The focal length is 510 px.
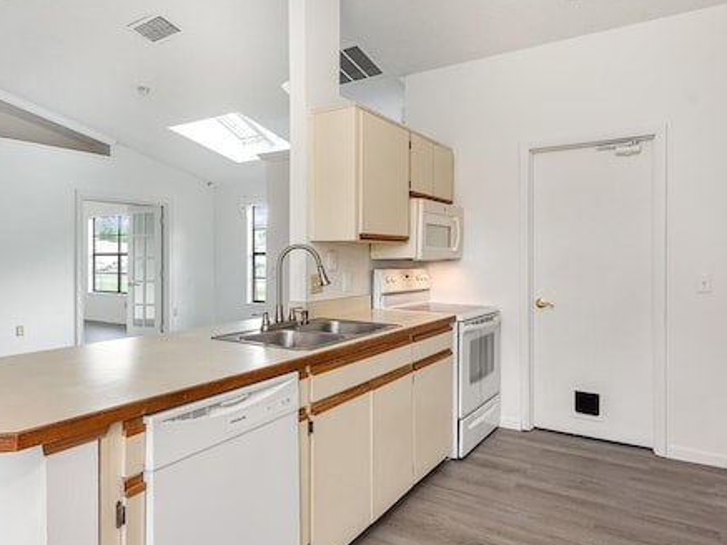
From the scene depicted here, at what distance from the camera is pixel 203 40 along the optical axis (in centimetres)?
388

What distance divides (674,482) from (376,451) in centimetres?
182

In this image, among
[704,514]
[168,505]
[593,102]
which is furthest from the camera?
[593,102]

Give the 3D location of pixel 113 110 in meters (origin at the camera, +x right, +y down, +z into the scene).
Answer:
(-2.69, -1.76, 5.37)

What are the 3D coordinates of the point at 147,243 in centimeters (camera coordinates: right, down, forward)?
(-311, -43, 724)

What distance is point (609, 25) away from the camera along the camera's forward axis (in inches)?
129

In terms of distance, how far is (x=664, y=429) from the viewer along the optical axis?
325 cm

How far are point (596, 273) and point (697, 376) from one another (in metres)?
0.85

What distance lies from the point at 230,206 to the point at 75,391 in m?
6.61

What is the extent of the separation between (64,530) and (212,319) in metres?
7.02

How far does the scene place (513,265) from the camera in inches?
146

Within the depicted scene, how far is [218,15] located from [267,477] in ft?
10.5

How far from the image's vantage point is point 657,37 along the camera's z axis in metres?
3.18

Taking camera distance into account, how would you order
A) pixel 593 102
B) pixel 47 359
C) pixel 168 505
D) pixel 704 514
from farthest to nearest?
pixel 593 102
pixel 704 514
pixel 47 359
pixel 168 505

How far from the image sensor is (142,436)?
1296mm

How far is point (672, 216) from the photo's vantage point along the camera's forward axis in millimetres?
3186

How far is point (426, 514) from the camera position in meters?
2.52

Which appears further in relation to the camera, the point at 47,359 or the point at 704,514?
the point at 704,514

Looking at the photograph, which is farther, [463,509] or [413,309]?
[413,309]

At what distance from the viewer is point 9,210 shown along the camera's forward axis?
5.35 metres

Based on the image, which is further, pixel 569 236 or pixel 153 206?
pixel 153 206

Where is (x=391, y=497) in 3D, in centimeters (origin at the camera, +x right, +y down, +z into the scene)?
(13, 106, 244)

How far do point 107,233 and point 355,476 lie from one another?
30.4 feet
